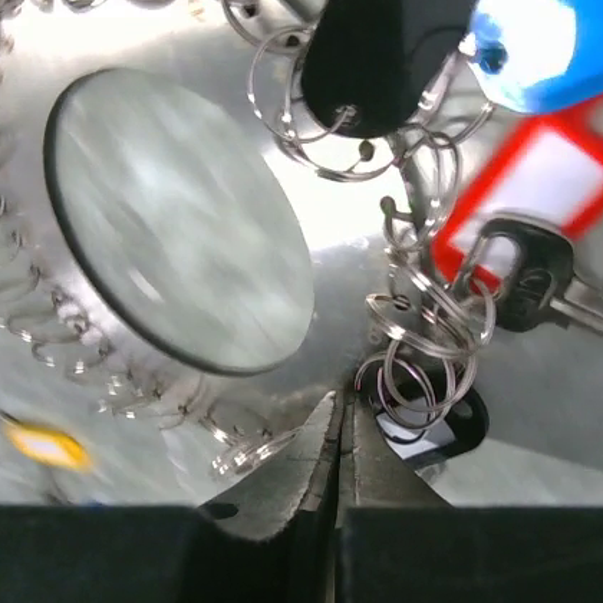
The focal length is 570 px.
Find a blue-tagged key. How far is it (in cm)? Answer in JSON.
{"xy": [547, 52], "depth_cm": 8.7}
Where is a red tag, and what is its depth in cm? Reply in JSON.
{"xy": [563, 167], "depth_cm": 9.9}
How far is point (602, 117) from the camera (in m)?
0.093
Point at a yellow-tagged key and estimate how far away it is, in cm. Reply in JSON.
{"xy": [46, 445], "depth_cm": 25.9}
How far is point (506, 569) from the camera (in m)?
0.032
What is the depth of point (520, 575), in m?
0.031
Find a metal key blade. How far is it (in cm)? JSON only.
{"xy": [589, 306], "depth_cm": 11.2}
